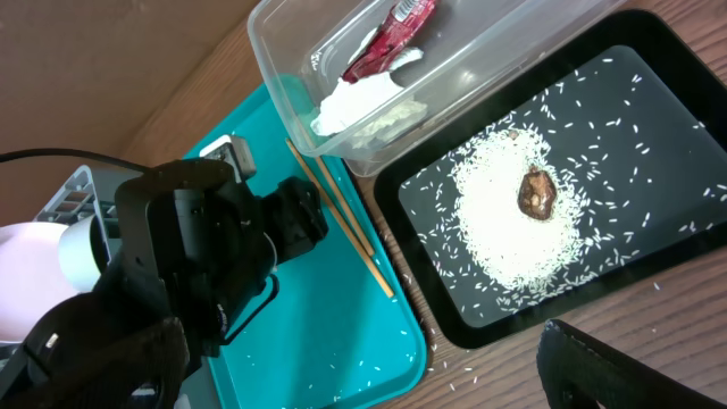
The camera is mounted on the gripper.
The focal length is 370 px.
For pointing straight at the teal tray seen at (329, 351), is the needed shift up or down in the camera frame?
down
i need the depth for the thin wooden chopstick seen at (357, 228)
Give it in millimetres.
416
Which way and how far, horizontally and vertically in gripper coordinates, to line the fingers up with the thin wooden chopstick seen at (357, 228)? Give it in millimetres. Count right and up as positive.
-6, -128
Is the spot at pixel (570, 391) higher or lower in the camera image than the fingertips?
Lower.
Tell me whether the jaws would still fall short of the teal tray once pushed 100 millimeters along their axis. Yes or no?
Yes.
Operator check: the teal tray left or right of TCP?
left
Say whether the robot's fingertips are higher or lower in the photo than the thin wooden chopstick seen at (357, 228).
Lower.
